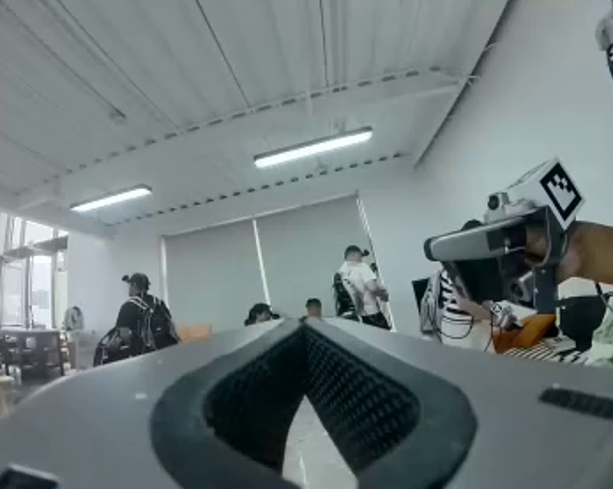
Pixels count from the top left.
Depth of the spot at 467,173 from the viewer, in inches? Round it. 107 in
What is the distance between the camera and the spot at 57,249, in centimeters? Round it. 411 cm
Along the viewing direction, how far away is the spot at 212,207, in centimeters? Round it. 416 cm
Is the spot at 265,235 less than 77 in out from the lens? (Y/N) N
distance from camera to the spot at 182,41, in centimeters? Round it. 125 cm
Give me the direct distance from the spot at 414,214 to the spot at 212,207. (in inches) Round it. 125 in
